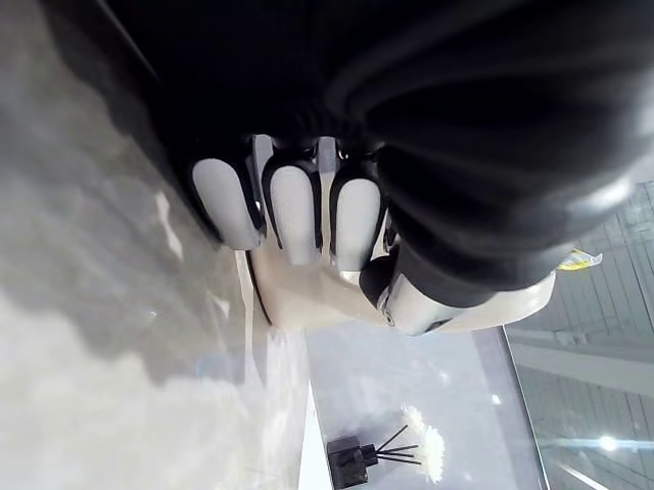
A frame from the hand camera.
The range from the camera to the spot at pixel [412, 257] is 83mm.
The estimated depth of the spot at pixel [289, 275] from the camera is 163mm.
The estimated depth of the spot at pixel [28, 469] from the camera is 38mm.
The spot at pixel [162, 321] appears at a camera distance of 73mm.
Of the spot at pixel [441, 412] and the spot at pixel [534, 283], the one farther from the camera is the spot at pixel [441, 412].
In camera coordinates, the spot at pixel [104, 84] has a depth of 65mm.
